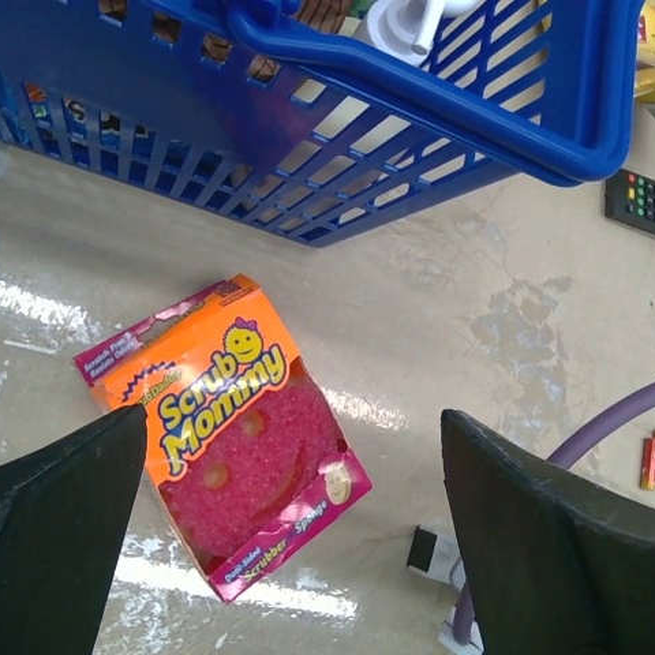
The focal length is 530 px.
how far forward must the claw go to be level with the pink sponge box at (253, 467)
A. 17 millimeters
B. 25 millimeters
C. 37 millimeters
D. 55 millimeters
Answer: D. 55 millimeters
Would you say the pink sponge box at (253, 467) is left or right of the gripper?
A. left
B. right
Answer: A. left
